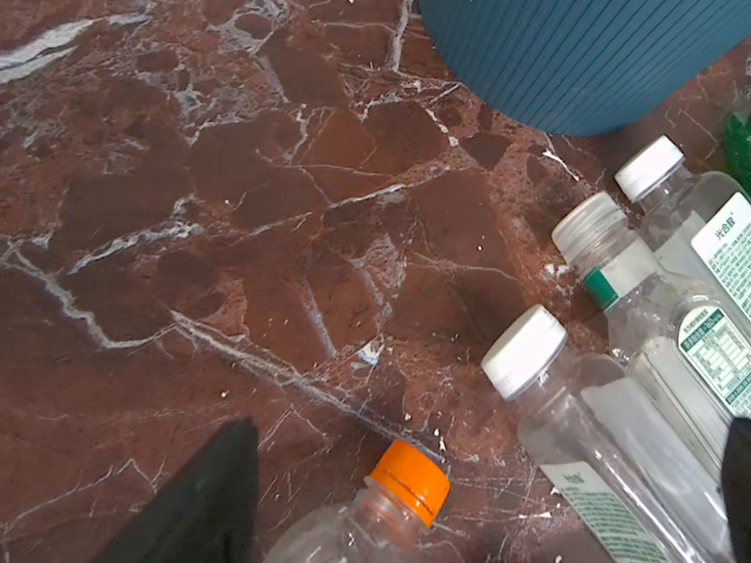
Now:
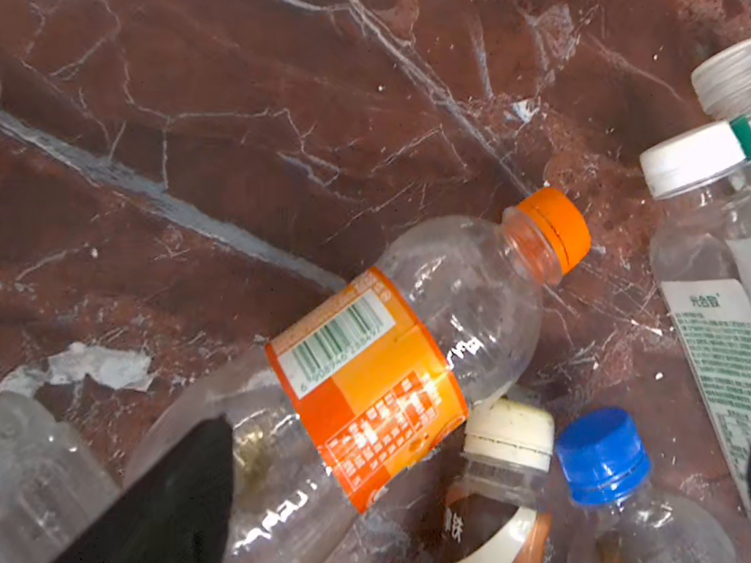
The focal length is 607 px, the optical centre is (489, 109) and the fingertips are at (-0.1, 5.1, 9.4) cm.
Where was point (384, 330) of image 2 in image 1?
out of view
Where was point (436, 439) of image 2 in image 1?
out of view
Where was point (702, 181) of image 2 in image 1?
[536, 374]
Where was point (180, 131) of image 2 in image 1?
[21, 534]
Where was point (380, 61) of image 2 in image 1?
[218, 367]
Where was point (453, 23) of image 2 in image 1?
[282, 298]
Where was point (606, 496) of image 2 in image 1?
out of view
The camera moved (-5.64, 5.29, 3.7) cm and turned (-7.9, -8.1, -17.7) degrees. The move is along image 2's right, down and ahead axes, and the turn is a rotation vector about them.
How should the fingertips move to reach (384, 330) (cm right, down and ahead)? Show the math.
Match in image 1: out of view, so can't triangulate
Depth ≈ 18.4 cm
Right of the camera ≈ -3.2 cm
Down from the camera ≈ 6.3 cm
From the fingertips = (right, down, depth) − fingertips = (-3.2, 6.3, 18.4) − (-0.1, 5.1, 9.4) = (-3.1, 1.2, 9.0) cm
Would closing now pinch that exact spot? no
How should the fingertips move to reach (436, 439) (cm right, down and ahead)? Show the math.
Match in image 1: out of view, so can't triangulate
Depth ≈ 18.9 cm
Right of the camera ≈ -1.7 cm
Down from the camera ≈ 9.6 cm
From the fingertips = (right, down, depth) − fingertips = (-1.7, 9.6, 18.9) − (-0.1, 5.1, 9.4) = (-1.6, 4.5, 9.5) cm
Would closing now pinch that exact spot? no
